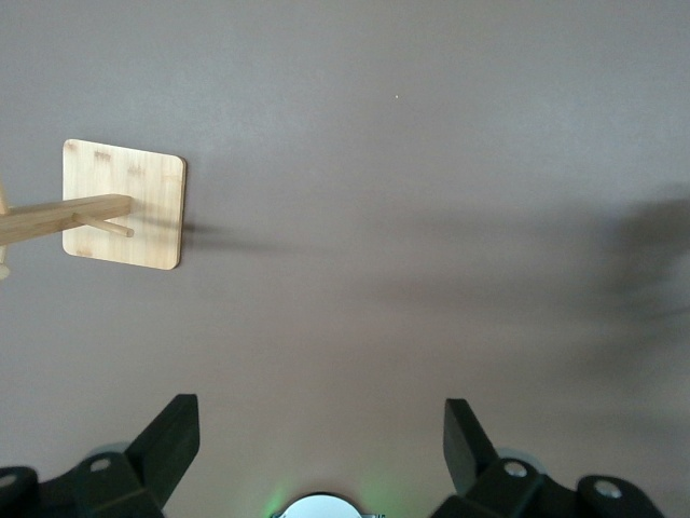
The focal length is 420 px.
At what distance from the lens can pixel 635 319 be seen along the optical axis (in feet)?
2.068

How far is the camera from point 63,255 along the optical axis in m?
0.597

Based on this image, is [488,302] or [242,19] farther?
[488,302]

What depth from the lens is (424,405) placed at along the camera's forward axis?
2.159 ft

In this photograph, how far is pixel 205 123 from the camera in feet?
1.832

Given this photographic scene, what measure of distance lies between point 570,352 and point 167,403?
0.633 metres

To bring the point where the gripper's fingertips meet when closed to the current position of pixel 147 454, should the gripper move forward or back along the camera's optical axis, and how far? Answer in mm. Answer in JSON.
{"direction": "back", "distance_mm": 48}

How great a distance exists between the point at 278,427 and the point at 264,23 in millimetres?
585

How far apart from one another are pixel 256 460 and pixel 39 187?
520mm

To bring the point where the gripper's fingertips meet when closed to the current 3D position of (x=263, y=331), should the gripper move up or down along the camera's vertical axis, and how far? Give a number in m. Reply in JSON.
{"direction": "down", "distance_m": 0.040}

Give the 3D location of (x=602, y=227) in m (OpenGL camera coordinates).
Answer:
(0.365, 0.053, -0.597)

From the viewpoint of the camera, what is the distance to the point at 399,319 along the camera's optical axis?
24.61 inches

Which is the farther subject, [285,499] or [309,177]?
[285,499]

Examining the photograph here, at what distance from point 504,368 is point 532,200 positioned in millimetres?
259

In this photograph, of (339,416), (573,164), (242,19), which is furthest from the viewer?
(339,416)

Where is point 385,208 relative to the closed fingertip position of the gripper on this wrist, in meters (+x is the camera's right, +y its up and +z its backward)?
(0.062, 0.139, -0.424)

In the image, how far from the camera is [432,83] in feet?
1.807

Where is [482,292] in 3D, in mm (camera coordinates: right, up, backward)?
(198, -43, -617)

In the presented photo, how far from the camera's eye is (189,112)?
1.821ft

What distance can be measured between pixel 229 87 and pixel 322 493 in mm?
643

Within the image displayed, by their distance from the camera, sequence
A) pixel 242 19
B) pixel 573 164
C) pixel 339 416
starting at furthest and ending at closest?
1. pixel 339 416
2. pixel 573 164
3. pixel 242 19

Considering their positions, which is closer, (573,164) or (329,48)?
(329,48)

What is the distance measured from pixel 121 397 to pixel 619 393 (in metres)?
0.786

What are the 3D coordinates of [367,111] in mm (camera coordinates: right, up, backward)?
(25, 203, -558)

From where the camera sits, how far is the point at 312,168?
0.574 meters

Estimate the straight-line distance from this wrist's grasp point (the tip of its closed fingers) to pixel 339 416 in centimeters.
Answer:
52.8

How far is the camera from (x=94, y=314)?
618mm
